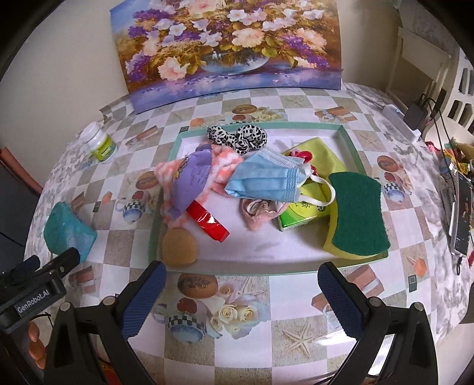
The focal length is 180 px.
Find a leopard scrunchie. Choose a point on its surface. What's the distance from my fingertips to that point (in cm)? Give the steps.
Where the fingertips would meet: at (241, 258), depth ≈ 12.9 cm
Leopard scrunchie: at (237, 138), depth ≈ 24.3 cm
Ahead = object depth - fingertip depth = 24.3 - 12.9 = 11.4 cm
Right of the fingertips ≈ -0.5 cm
Down from the fingertips ≈ -13.6 cm
Straight-line distance = √(ahead² + right² + down²) = √(11.4² + (-0.5)² + (-13.6)²) = 17.8 cm
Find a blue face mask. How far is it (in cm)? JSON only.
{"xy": [267, 178], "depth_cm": 17.9}
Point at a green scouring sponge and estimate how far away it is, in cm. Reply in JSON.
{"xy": [355, 216], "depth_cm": 16.1}
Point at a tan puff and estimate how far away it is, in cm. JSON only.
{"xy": [179, 247], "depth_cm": 21.0}
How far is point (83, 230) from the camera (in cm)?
22.4
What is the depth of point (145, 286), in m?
0.077
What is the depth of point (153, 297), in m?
0.083
